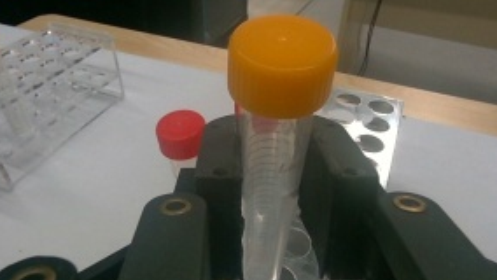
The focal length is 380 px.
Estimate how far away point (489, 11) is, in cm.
126.0
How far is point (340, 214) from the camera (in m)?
0.08
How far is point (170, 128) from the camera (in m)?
0.16
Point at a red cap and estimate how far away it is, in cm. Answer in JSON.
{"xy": [179, 126], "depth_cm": 15.6}
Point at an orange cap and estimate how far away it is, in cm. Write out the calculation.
Position in the image: (282, 51)
Edges: (228, 67), (335, 67)
Apparent span = 335 - 228 = 107 px
Real span: about 1.8 cm
Depth = focal length * real span / apparent span = 380 * 1.8 / 107 = 6.4 cm
